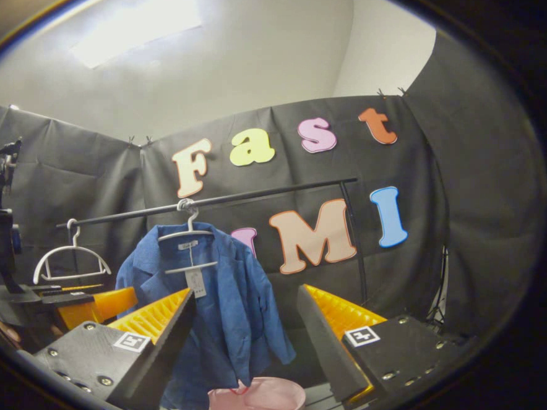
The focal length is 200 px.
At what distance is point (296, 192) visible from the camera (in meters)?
0.89

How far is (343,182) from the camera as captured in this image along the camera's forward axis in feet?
1.95

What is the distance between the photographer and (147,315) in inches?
3.30

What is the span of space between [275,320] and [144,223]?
33.47 inches

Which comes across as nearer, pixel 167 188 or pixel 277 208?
pixel 277 208

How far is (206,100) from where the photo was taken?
1.78m

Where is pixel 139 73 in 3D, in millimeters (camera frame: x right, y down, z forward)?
(-1208, -1486, 1132)

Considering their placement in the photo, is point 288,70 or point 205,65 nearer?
point 205,65

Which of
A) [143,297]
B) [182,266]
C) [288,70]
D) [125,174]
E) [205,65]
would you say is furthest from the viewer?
[288,70]

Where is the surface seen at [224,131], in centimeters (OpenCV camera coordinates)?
(-27.3, -49.0, 104.7)

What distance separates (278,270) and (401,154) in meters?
0.93

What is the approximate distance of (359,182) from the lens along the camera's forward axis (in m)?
0.88

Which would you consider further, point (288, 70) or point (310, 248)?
point (288, 70)

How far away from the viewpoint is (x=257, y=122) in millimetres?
1048

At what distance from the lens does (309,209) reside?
2.836 ft

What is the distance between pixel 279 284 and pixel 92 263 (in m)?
0.92

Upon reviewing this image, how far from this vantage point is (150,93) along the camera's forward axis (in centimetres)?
147.8

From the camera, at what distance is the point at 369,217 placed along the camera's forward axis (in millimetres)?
827

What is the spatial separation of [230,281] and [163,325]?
1.326ft

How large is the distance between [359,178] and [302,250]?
46.8 cm

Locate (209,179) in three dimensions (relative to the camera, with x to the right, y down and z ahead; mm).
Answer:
(-328, -155, 971)

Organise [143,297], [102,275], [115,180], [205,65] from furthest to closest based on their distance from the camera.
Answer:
[205,65]
[115,180]
[102,275]
[143,297]

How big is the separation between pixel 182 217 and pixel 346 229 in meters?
0.80
